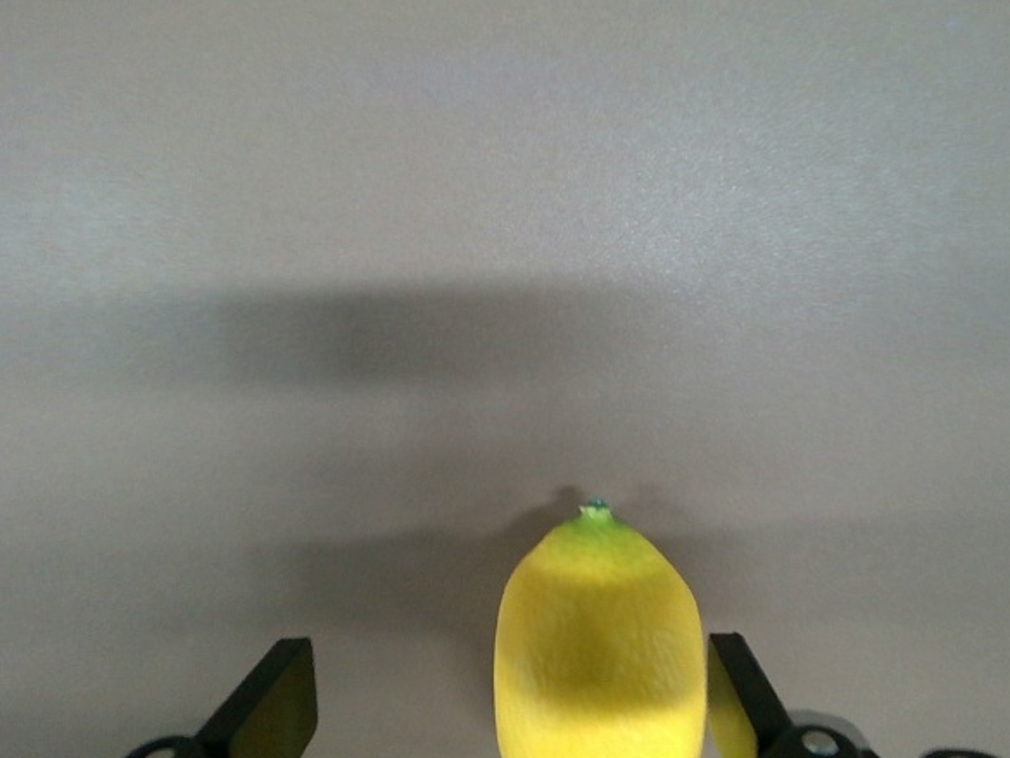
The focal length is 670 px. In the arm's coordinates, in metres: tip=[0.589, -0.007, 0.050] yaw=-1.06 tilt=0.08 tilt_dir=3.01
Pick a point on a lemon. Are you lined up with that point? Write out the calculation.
Lemon: at (599, 651)
Going straight down, the gripper lands at: (514, 631)
Gap right in the image ≈ 0.021 m
Gap up in the image ≈ 0.000 m
Image right, in the arm's axes = (cos(yaw), sin(yaw)) = (cos(-1.06), sin(-1.06)) = (0.489, -0.872)
Image up, in the arm's axes = (-sin(yaw), cos(yaw)) = (0.872, 0.489)
Move = gap right × image right + gap up × image up = 0.021 × (0.489, -0.872) + 0.000 × (0.872, 0.489) = (0.010, -0.018) m
New position = tip + move = (0.589, -0.007) + (0.010, -0.018) = (0.599, -0.025) m
Length of the move = √(0.010² + (-0.018)²) = 0.021 m
Lined up (within 0.02 m)? 0.021 ≥ 0.02, so no
